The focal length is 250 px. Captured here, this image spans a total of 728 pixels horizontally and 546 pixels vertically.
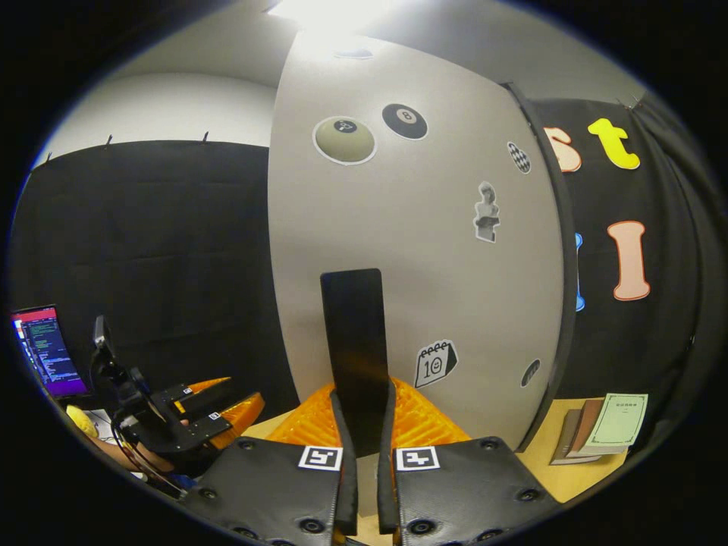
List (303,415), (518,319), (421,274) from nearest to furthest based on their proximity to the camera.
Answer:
(303,415) → (421,274) → (518,319)

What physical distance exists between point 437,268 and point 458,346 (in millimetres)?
78

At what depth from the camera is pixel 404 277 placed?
16.3 cm

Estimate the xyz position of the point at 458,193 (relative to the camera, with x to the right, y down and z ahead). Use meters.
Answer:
(0.079, -0.076, 0.182)

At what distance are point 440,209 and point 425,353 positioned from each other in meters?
0.128

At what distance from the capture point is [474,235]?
18.7 cm

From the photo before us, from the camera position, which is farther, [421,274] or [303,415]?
[421,274]

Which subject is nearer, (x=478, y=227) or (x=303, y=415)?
(x=303, y=415)

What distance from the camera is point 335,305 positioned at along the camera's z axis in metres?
0.114

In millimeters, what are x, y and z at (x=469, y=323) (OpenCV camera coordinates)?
(90, 48, 187)

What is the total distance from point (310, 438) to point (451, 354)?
142 millimetres

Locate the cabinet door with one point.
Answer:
(414, 251)

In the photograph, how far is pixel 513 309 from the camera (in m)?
0.208

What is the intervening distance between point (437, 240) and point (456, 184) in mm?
63

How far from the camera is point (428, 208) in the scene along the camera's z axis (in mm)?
172

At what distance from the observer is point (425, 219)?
0.171m

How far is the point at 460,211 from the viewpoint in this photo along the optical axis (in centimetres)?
18.3

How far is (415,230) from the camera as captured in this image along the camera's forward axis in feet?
0.549
